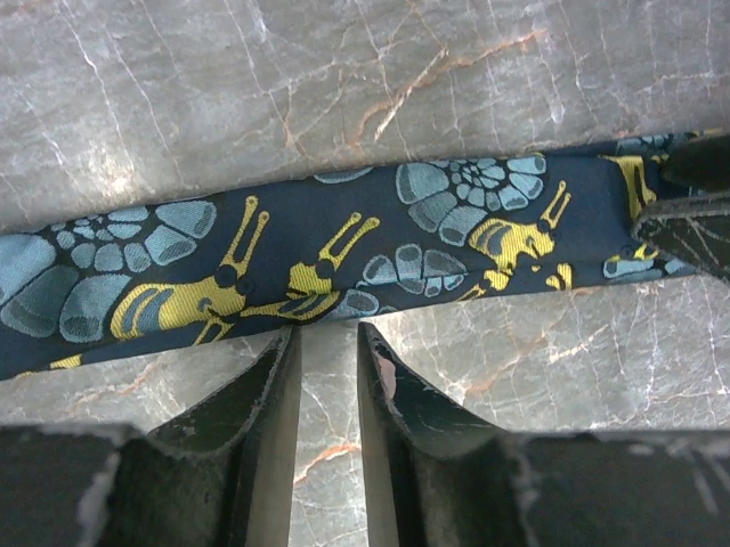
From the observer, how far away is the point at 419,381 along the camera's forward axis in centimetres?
9.9

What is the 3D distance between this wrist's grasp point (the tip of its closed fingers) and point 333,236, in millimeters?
32

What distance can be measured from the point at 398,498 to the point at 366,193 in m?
0.092

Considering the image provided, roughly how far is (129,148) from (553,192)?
121 mm

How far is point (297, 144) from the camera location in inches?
5.47

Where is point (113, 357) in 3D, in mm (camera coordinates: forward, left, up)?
(131, 69, -23)

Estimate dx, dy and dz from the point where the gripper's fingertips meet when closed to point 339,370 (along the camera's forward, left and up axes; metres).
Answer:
(0.009, -0.003, -0.012)

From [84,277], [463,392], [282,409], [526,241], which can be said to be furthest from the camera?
[463,392]

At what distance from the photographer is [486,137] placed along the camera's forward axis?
0.152 meters

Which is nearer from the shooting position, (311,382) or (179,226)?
(179,226)

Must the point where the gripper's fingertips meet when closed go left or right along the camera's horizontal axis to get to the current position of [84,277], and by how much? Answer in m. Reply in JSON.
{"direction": "left", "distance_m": 0.061}

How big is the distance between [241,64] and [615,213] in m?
0.119

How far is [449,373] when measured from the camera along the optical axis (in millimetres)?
168

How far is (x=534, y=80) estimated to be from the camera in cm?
15.2

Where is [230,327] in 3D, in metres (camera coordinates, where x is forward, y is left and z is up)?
(0.137, 0.038, -0.015)

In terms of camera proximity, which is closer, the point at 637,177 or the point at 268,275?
the point at 268,275

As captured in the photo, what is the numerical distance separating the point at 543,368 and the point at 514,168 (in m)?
0.073

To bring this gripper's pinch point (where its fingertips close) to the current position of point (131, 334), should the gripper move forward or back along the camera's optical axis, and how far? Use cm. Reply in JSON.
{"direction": "back", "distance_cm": 2.1}

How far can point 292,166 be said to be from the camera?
140mm

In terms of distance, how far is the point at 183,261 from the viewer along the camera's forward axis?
12.8cm

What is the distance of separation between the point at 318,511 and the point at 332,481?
0.012m

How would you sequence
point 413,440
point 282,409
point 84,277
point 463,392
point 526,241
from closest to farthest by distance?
point 413,440
point 282,409
point 84,277
point 526,241
point 463,392

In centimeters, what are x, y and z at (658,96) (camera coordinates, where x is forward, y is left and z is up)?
(16.4, -9.4, 5.7)

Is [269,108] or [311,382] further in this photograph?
[311,382]

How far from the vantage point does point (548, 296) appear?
17.0 cm

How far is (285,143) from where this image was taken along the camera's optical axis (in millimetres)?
138

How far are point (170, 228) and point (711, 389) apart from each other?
8.10 inches
